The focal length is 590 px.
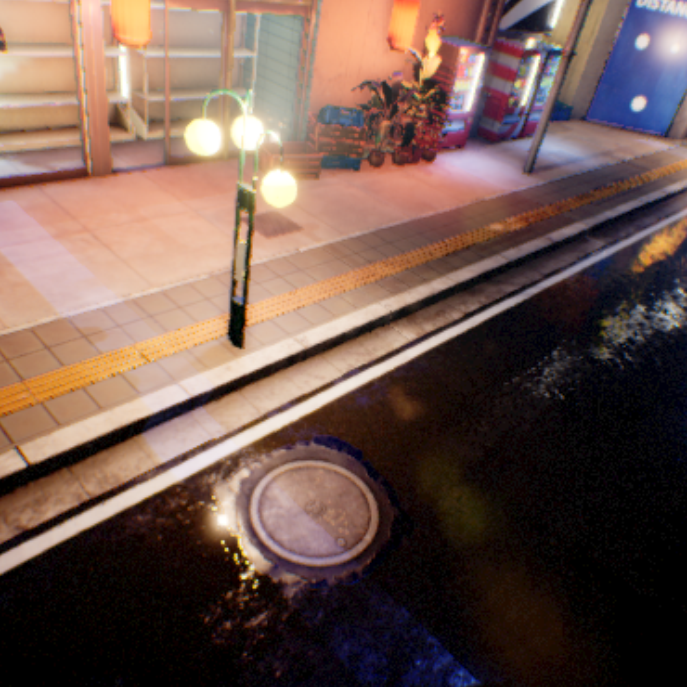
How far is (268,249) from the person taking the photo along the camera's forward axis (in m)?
7.91

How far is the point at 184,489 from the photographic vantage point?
15.9 feet

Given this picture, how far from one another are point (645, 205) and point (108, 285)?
11.0 meters

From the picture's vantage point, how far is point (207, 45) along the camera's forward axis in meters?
10.8

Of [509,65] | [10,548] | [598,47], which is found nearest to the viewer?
[10,548]

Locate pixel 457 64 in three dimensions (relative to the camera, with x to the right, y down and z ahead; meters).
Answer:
(2.24, -5.41, 11.49)

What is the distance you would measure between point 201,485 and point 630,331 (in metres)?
6.29

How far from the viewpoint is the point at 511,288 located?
8601mm

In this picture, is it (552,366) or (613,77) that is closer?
(552,366)

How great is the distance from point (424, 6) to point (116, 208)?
727 centimetres

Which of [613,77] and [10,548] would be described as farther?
[613,77]

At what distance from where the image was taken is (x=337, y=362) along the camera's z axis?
648 cm

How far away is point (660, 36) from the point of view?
16270 millimetres

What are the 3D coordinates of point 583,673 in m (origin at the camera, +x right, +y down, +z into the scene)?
(1.69, 2.32, 4.07)

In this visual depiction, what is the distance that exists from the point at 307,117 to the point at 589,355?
657cm

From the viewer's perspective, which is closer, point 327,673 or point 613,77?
point 327,673

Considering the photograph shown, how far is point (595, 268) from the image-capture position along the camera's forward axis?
9.73 meters

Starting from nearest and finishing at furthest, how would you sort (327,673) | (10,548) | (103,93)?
(327,673) < (10,548) < (103,93)

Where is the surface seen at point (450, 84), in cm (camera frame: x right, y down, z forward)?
(214, -512, 1173)

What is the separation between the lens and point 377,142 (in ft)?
34.4

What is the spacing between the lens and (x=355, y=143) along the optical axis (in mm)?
10531

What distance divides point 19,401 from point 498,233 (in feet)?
24.2

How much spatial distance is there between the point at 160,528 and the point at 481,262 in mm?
5963
